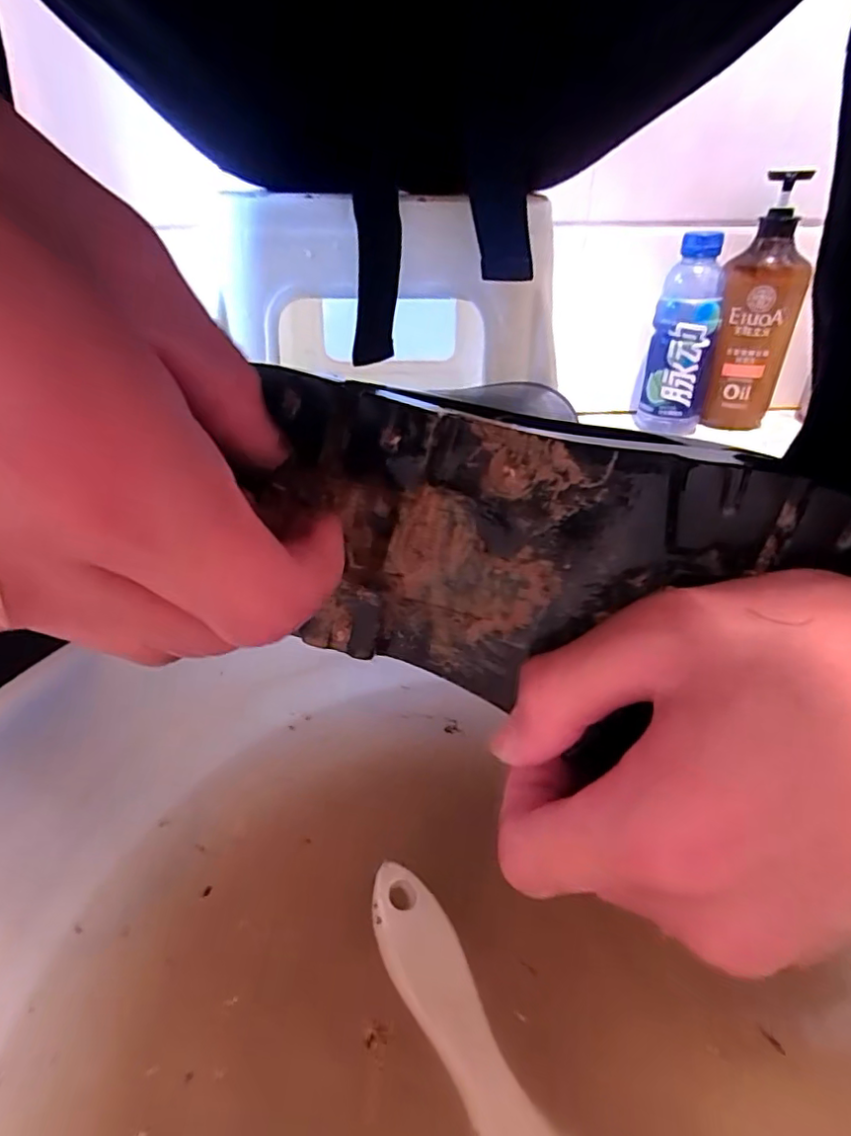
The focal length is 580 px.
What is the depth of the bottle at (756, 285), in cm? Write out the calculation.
Endpoints: (783, 169), (742, 430)
Physical size ≈ 28.5 cm
Apparent size = sqrt((783 - 742)^2 + (430 - 169)^2) = 264 px
Depth = focal length * physical size / apparent size = 580 * 28.5 / 264 = 62.6 cm
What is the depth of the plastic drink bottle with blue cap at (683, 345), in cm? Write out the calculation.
Endpoints: (702, 230), (660, 433)
Physical size ≈ 23.6 cm
Apparent size = sqrt((702 - 660)^2 + (433 - 230)^2) = 207 px
Depth = focal length * physical size / apparent size = 580 * 23.6 / 207 = 66.1 cm
